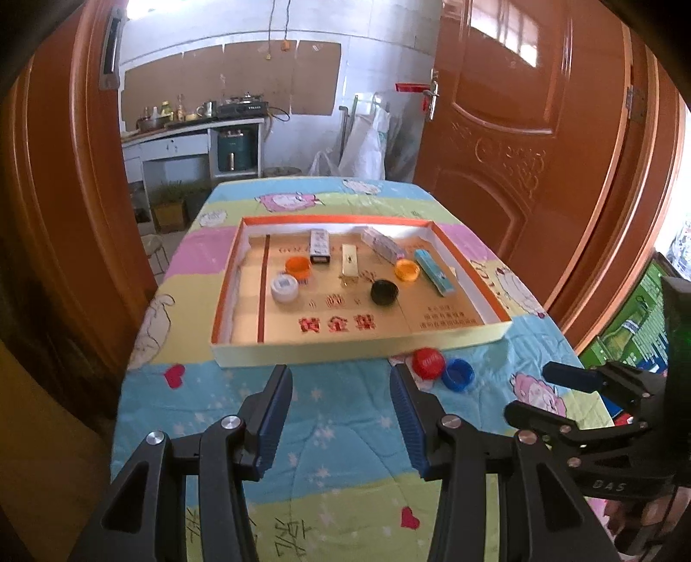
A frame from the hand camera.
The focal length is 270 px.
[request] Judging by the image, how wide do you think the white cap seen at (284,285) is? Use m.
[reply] roughly 0.029m
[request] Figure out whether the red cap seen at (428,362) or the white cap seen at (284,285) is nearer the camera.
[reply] the red cap
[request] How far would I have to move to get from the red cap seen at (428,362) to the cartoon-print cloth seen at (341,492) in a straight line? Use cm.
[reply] roughly 13.3cm
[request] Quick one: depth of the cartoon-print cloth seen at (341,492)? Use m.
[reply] roughly 0.149m
